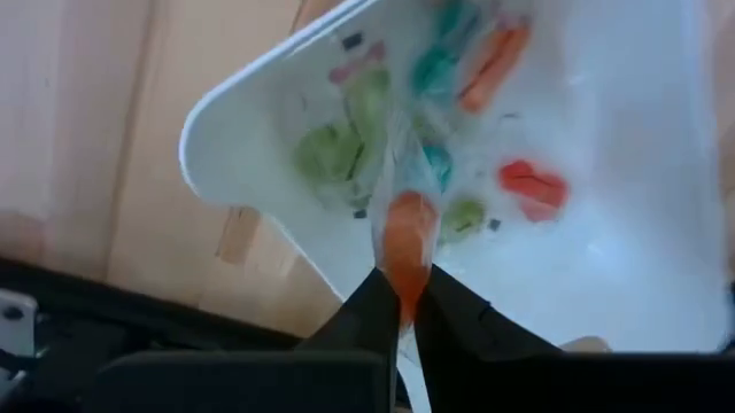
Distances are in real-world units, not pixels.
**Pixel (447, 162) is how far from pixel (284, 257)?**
10.8 cm

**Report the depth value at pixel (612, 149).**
19.9 cm

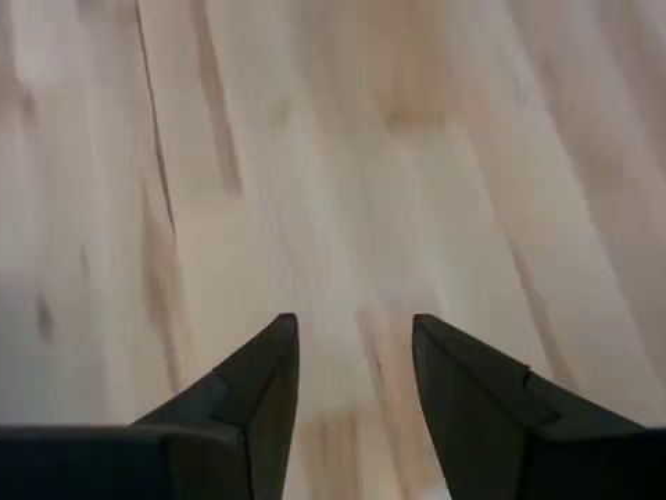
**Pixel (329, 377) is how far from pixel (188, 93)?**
18.7 cm

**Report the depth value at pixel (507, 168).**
24.7 cm

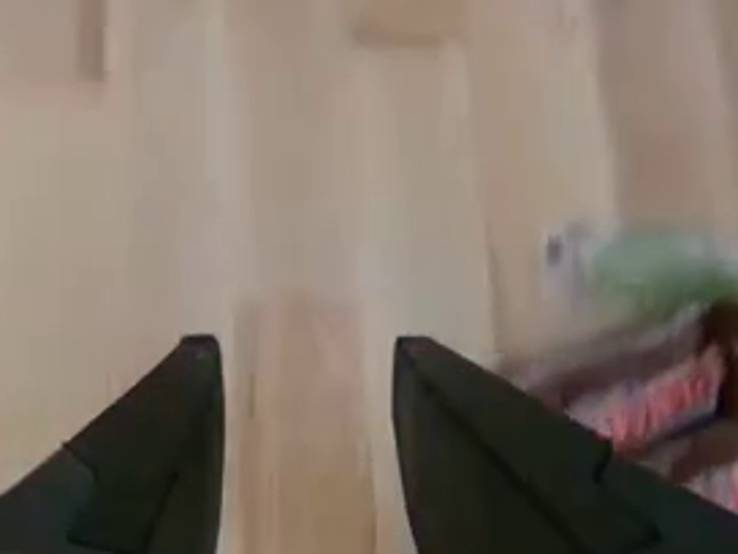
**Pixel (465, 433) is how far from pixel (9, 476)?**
23.7 cm

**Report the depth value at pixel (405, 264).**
30.5 cm

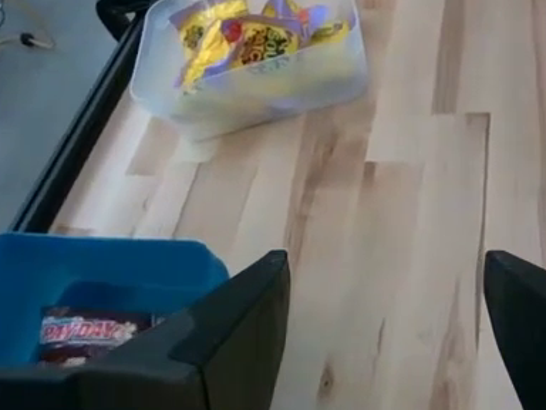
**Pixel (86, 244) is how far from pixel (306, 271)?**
14.2 cm

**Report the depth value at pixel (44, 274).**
37.2 cm

